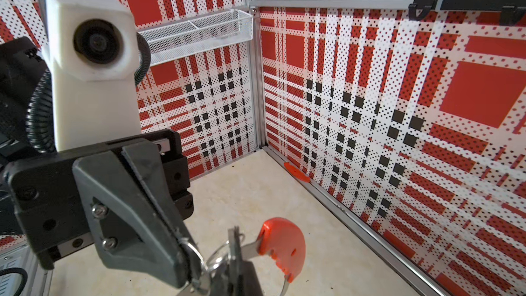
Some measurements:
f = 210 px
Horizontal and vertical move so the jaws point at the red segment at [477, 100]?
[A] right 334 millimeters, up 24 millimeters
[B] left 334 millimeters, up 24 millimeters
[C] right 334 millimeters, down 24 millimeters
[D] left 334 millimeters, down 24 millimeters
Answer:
A
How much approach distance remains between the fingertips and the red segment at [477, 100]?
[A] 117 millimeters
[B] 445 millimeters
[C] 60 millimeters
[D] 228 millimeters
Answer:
D
